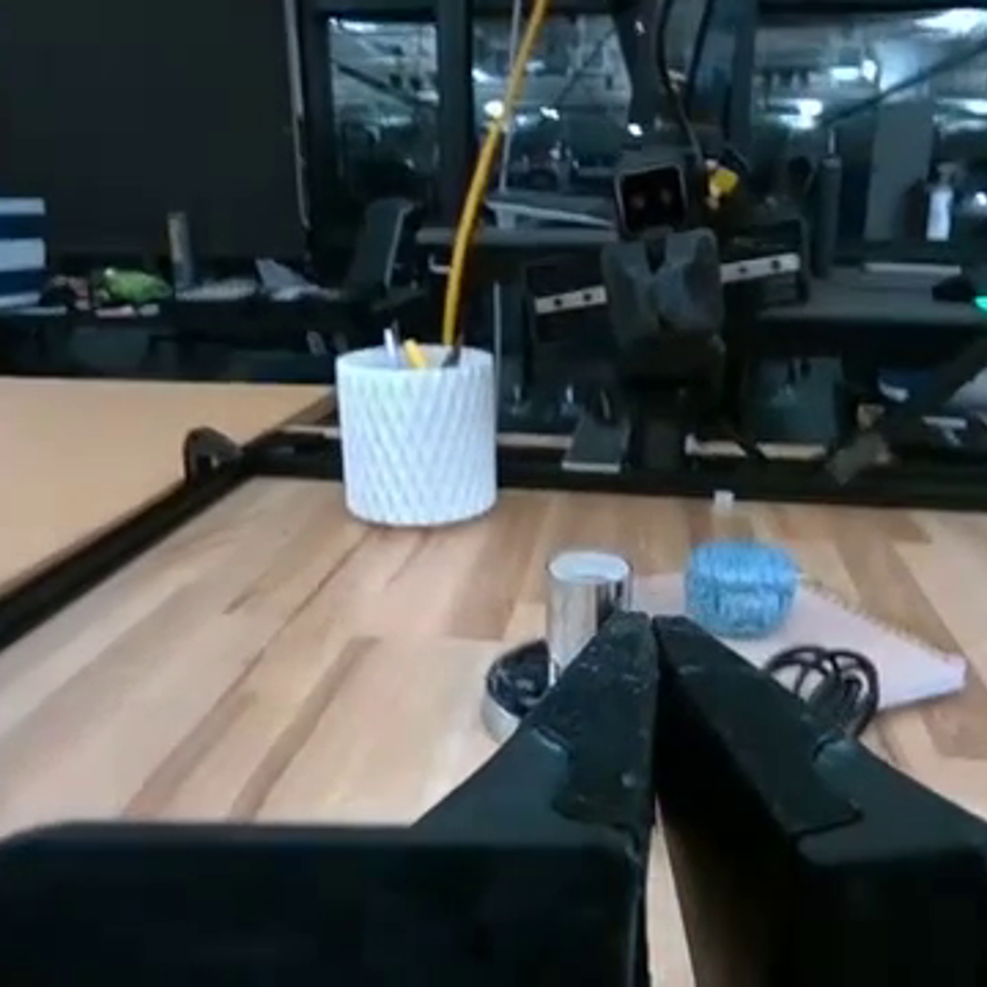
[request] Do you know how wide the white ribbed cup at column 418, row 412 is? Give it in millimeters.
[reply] The span of the white ribbed cup at column 418, row 412 from edge to edge is 114 mm.
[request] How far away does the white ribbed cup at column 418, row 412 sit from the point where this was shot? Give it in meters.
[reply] Relative to the camera, the white ribbed cup at column 418, row 412 sits at a depth of 0.63 m.
